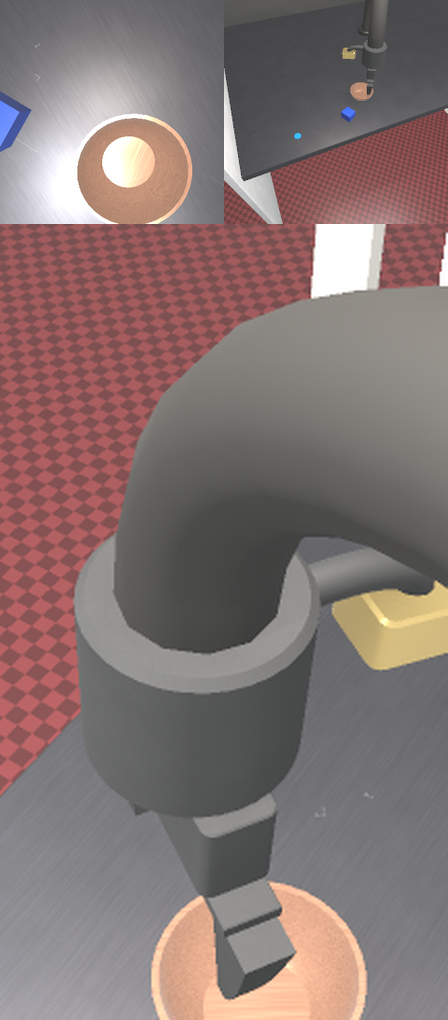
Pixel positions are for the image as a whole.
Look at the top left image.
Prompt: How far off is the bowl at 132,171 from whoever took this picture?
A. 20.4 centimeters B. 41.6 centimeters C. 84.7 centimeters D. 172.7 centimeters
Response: A

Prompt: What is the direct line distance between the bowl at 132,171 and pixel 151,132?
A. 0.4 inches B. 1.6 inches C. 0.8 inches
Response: B

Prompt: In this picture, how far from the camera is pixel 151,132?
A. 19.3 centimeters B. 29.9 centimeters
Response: A

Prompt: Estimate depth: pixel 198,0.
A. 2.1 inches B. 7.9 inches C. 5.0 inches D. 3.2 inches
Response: B

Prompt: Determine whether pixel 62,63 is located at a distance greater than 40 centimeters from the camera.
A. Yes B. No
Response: B

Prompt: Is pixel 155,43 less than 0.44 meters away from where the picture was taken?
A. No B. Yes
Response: B

